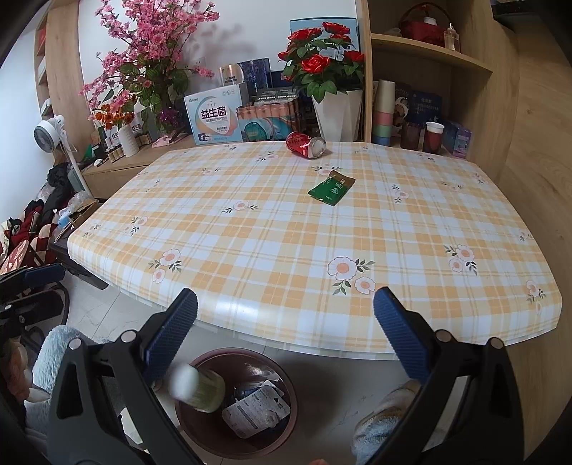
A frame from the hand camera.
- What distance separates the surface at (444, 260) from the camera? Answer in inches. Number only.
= 10.5
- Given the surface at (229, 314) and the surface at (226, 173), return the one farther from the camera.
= surface at (226, 173)
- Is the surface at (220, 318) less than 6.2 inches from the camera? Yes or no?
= no
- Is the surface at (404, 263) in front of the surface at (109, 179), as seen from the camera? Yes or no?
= yes
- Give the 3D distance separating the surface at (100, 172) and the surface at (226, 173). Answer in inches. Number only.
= 48.4
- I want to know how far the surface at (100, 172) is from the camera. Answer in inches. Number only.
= 41.3
